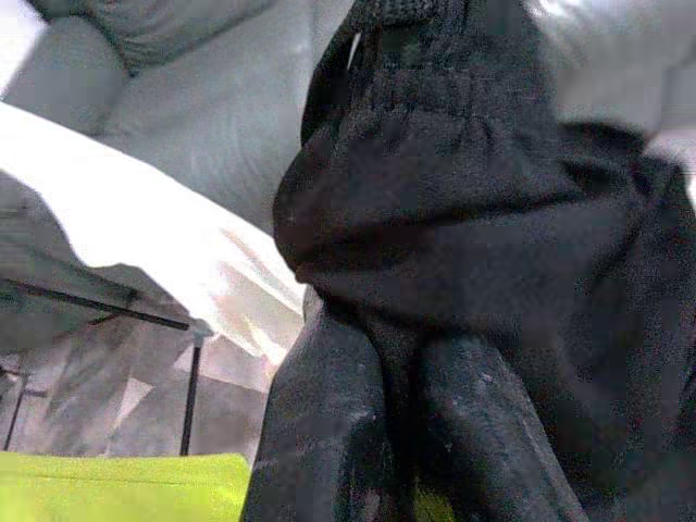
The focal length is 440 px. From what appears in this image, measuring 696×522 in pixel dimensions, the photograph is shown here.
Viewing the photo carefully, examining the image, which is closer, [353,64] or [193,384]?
[353,64]

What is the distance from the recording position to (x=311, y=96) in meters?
0.10

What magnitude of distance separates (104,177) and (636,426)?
49.7cm

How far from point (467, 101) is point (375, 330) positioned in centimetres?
4.1

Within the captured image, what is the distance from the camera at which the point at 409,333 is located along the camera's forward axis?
0.06m

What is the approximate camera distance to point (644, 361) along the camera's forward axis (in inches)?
3.76

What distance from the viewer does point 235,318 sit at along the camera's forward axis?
61.2 cm

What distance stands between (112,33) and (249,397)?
890mm

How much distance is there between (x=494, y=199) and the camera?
0.07 meters

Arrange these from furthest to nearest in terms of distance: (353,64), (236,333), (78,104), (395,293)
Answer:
(78,104) → (236,333) → (353,64) → (395,293)

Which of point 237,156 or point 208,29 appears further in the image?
point 208,29

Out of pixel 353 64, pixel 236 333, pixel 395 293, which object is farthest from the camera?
pixel 236 333

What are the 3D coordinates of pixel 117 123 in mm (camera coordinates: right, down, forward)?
(-476, -284, 906)

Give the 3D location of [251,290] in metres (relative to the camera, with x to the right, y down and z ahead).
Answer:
(-0.126, 0.040, 0.578)

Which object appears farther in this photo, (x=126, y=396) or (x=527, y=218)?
(x=126, y=396)

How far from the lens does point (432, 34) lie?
7.8cm

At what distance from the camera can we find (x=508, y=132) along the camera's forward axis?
73 mm

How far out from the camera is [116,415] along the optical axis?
1.11 m

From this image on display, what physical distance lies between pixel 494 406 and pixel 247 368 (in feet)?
3.29

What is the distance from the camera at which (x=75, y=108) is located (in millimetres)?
883

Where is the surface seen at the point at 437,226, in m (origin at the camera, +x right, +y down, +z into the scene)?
(0.013, -0.005, 0.066)

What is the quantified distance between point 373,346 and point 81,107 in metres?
1.05

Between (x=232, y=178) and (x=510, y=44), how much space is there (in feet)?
2.27
